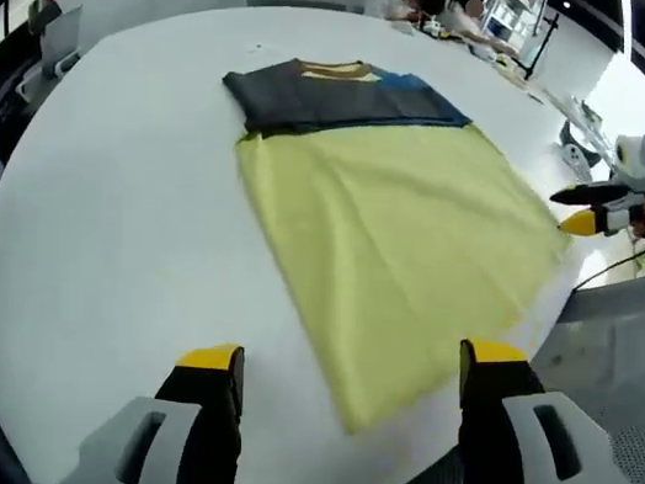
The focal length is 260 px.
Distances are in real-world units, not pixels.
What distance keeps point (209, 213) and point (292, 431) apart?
15.1 cm

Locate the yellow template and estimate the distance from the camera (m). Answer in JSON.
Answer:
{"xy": [400, 248], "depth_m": 0.187}

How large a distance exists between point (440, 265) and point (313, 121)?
0.589ft

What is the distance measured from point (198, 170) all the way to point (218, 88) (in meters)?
0.155

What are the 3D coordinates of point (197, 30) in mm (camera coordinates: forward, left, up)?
(424, 319, 507)

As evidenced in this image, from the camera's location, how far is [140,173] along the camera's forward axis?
0.598ft

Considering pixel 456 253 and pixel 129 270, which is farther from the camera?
pixel 456 253

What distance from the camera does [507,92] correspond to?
0.620 meters

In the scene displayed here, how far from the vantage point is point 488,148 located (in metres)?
0.313

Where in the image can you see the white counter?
(111,217)

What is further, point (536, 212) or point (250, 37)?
point (250, 37)

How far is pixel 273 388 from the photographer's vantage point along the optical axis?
0.126 metres

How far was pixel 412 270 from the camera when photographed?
0.179 metres

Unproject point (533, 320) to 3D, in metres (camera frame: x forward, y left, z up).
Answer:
(0.172, -0.190, -0.076)

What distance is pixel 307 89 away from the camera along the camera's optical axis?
28.3 cm

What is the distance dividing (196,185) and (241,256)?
0.075 meters

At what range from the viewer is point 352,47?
1.472 feet

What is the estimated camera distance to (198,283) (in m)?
0.148

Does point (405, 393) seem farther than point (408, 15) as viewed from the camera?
No
